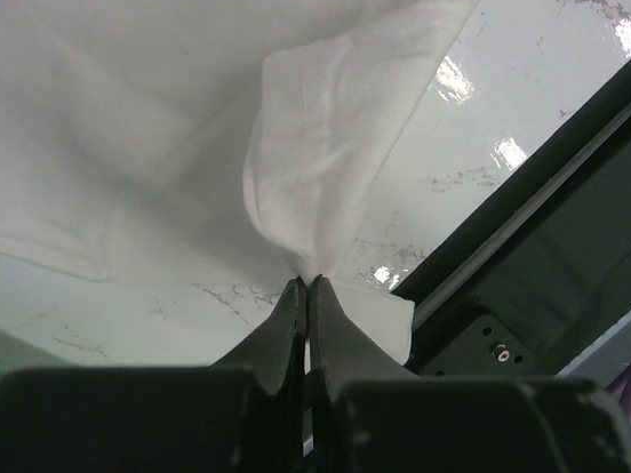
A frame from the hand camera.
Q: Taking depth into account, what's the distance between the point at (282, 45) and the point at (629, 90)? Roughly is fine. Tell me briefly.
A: approx 19 cm
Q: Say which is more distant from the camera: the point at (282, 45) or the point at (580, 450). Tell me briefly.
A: The point at (282, 45).
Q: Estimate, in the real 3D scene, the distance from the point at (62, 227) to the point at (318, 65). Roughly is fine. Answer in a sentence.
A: It comes to 13 cm.
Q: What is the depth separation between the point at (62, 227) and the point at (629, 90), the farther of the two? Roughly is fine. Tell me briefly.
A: Close to 4 cm.
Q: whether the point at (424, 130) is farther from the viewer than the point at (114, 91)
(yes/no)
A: Yes
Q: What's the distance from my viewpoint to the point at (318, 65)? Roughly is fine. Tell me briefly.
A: Looks like 19 cm.
